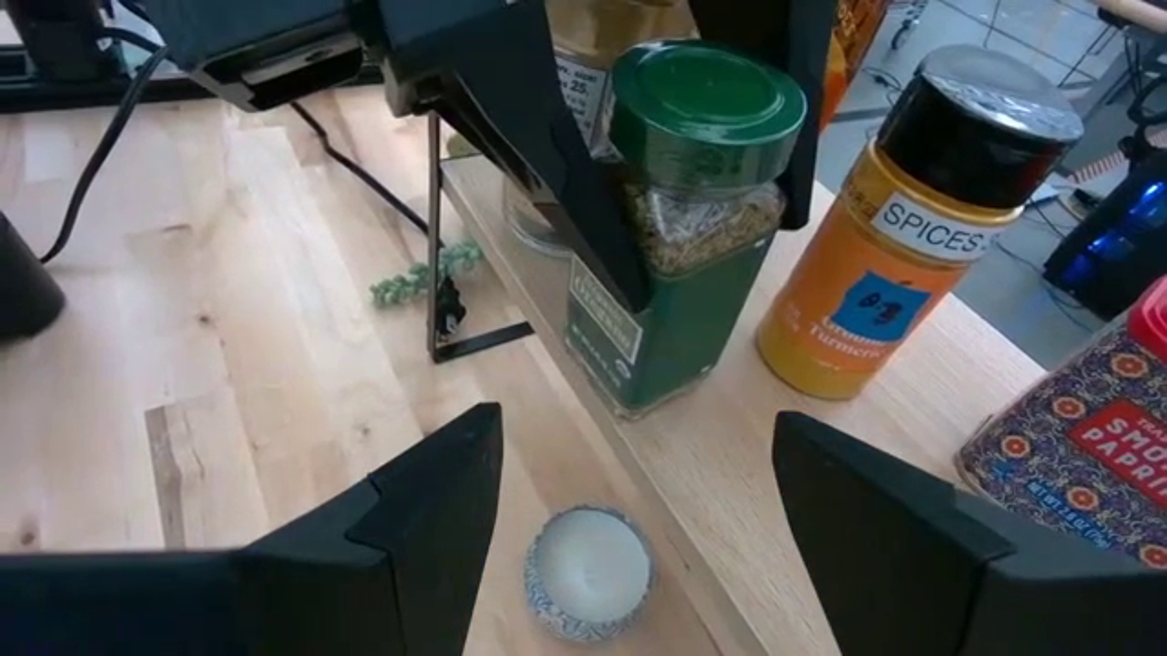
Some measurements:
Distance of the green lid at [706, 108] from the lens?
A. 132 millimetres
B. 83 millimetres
A. 132 millimetres
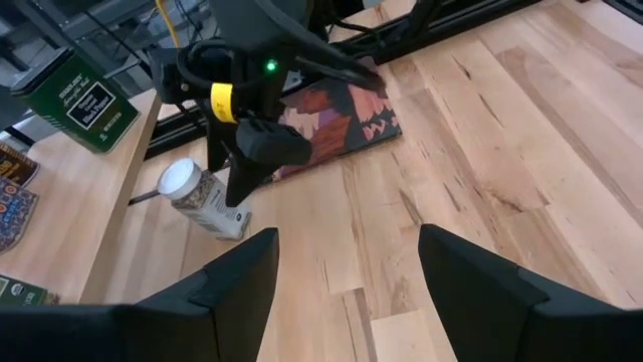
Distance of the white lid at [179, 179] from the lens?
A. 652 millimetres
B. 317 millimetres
B. 317 millimetres
